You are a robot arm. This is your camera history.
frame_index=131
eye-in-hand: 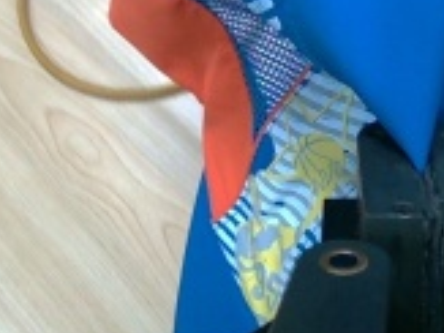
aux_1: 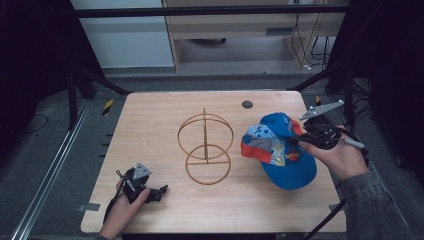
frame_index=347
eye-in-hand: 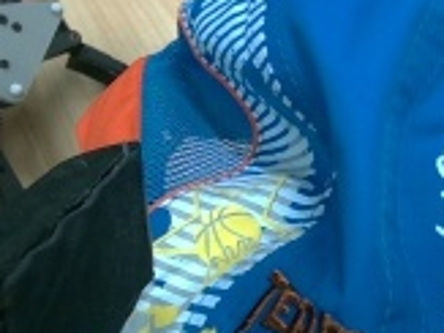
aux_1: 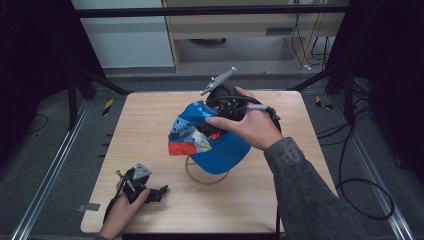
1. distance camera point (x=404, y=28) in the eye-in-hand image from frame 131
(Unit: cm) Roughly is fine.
Looks like 9cm.
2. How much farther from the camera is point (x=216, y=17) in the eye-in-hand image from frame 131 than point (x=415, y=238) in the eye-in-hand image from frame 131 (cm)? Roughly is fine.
Approximately 5cm.
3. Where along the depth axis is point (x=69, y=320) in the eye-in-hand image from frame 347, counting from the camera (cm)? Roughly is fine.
8cm or so.
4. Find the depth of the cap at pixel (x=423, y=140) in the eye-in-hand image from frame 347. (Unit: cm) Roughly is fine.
Around 12cm.
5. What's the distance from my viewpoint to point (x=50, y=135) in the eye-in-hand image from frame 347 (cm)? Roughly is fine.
42cm or so.
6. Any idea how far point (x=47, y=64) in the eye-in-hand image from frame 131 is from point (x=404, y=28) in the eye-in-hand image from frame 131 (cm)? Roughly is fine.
Best guess: 30cm.
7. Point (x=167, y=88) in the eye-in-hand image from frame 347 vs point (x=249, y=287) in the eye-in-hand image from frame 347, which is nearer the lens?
Point (x=249, y=287) in the eye-in-hand image from frame 347 is closer.
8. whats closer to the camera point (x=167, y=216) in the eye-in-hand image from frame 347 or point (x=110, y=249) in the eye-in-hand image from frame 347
That's point (x=110, y=249) in the eye-in-hand image from frame 347.
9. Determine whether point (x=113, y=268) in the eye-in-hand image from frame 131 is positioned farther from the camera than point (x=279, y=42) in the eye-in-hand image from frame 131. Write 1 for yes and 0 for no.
1
